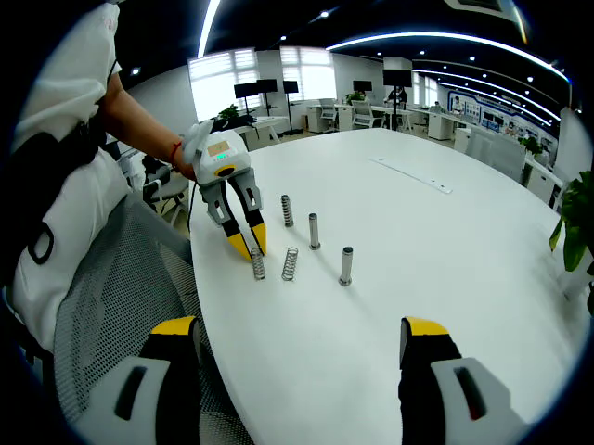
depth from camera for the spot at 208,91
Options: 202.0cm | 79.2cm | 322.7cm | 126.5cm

322.7cm

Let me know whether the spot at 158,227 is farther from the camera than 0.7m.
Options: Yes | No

No

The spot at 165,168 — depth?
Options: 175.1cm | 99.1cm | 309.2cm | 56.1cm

175.1cm

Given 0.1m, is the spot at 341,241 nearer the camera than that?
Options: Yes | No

No

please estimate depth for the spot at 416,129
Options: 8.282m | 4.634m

4.634m

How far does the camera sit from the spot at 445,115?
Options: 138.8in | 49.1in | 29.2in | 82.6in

138.8in

